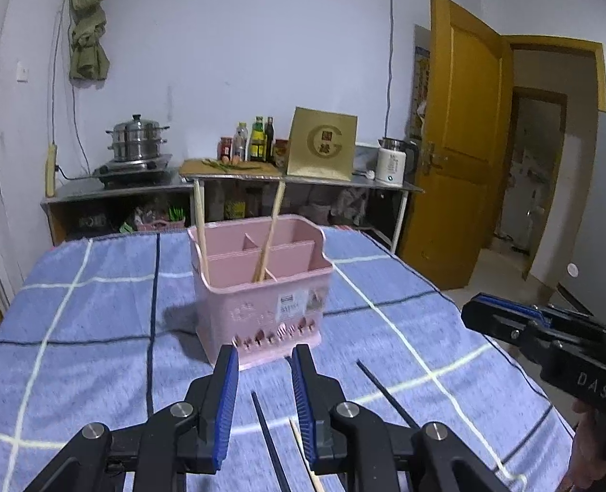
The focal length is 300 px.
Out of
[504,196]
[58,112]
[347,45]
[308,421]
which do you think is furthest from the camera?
[504,196]

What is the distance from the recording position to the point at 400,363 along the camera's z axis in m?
0.34

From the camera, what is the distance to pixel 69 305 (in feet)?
1.12

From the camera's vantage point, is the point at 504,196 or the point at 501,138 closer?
the point at 501,138

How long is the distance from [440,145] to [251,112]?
3.482 feet

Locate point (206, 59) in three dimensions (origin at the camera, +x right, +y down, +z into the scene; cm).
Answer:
(-48.0, -103.5, 131.4)

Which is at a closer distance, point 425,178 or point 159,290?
point 159,290

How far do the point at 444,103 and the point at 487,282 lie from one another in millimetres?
1619

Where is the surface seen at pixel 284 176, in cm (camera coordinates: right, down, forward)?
(-7.4, -30.4, 126.8)

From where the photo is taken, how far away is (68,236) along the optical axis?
3.572ft

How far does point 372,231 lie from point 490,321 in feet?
5.49

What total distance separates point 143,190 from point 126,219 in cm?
26.9

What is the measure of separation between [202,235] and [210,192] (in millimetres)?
1269

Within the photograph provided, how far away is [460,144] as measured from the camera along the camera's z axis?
1.52 metres

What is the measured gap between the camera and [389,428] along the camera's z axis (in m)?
0.07

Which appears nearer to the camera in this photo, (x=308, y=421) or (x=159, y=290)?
(x=308, y=421)

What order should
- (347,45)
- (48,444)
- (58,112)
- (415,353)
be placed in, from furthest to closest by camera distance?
(347,45), (58,112), (415,353), (48,444)

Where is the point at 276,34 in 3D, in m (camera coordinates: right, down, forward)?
(-0.106, -1.207, 1.350)

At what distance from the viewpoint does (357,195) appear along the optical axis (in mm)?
1614

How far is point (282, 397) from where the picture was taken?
27.7 centimetres

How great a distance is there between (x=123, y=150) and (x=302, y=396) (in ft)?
4.53

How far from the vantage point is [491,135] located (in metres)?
1.57

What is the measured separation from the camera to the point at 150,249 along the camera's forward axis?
0.53 metres
